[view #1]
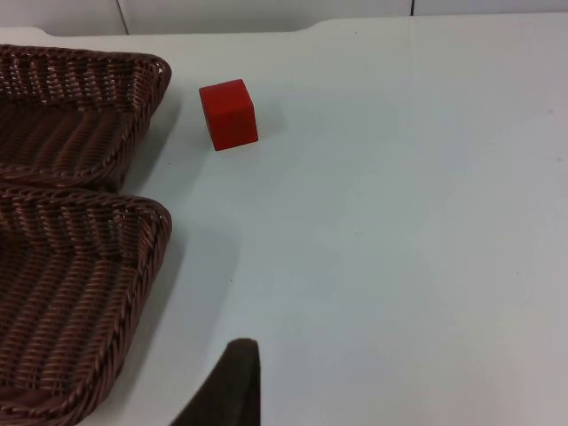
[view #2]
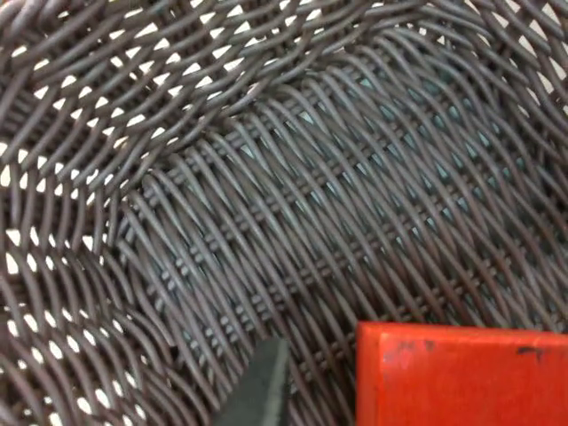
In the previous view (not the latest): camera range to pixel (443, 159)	548 millimeters
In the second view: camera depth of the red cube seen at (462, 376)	111 millimeters
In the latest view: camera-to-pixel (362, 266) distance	166 millimeters
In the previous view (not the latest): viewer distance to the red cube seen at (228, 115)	553 millimeters
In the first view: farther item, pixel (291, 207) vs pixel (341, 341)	pixel (291, 207)
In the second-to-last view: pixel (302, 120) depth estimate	606 millimeters
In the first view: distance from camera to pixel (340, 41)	701 millimeters
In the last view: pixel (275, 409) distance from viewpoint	82 millimeters
